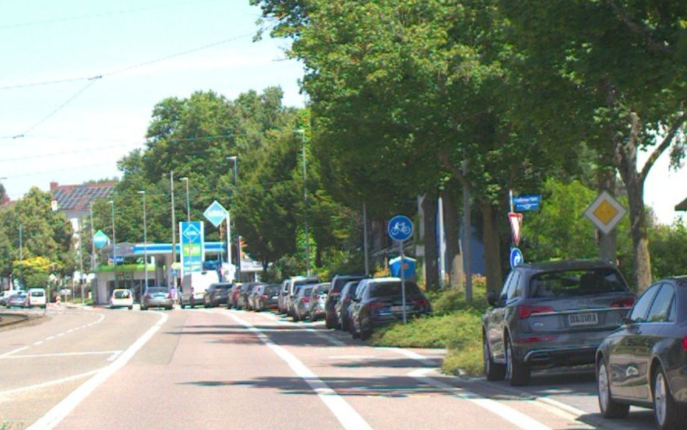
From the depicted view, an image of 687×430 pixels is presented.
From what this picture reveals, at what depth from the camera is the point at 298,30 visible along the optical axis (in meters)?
73.6

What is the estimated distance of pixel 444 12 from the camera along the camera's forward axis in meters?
60.7

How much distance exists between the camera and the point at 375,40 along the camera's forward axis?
207 ft

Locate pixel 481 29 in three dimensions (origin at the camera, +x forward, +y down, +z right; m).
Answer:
(63.98, -4.39, 3.29)

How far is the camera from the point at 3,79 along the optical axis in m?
56.0

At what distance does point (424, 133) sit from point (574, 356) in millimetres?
30912

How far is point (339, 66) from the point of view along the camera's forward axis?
72431 mm

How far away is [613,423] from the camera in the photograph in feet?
87.7

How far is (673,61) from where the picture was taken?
1399 inches

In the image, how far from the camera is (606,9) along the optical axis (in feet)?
119

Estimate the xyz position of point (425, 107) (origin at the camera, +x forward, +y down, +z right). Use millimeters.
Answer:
(62417, -2499, 1916)

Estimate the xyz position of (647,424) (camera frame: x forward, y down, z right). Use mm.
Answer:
(26012, 2018, 2960)

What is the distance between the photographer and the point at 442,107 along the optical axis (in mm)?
61975
